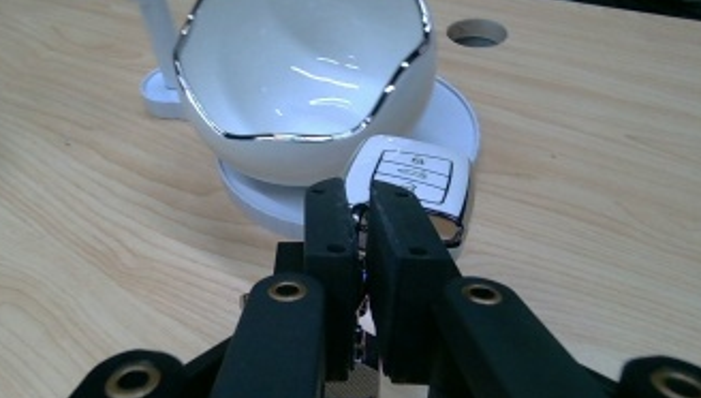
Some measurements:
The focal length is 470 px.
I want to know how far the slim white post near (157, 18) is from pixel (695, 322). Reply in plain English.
Pixel (695, 322) lies at a distance from the slim white post near (157, 18) of about 34.8 centimetres.
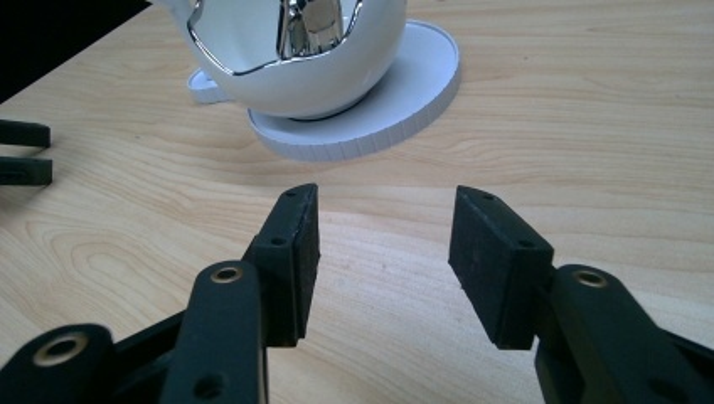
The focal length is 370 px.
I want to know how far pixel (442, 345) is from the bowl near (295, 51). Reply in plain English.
The bowl near (295, 51) lies at a distance from pixel (442, 345) of about 16.3 centimetres.
